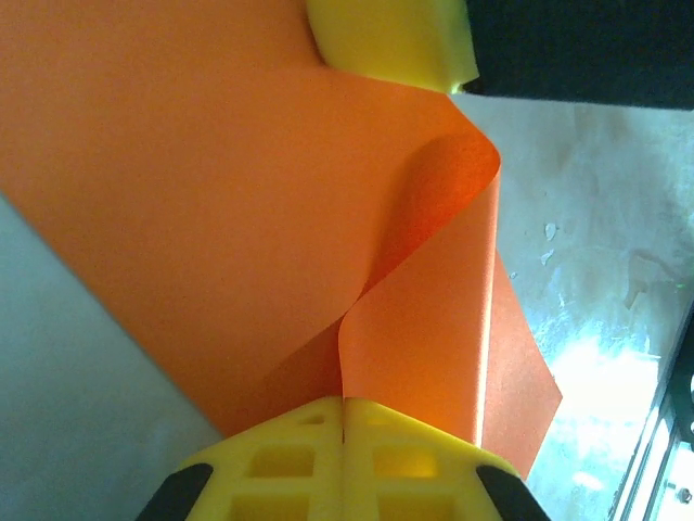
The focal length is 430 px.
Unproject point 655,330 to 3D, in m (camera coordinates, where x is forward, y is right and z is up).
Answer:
(0.244, 0.183, -0.038)

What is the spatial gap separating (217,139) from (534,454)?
15.5cm

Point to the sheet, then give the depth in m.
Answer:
[196,195], 0.077 m

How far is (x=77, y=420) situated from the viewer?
66 millimetres

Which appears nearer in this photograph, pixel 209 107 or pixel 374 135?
pixel 209 107

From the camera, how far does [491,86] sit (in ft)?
0.23

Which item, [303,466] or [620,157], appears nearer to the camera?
[303,466]

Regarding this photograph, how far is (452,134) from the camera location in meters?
0.12

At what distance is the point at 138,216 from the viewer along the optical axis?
0.07 metres

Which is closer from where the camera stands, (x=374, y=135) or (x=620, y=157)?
(x=374, y=135)

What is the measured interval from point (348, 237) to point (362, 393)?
0.118 feet

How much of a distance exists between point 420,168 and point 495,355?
0.223 ft

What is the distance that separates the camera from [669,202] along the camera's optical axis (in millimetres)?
260

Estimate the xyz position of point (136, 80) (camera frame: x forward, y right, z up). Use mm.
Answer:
(71, -34, 31)

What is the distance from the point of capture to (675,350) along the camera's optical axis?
27.0 centimetres

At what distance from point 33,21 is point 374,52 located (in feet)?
0.18

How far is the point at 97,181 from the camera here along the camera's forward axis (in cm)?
6.7

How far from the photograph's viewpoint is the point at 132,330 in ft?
0.23
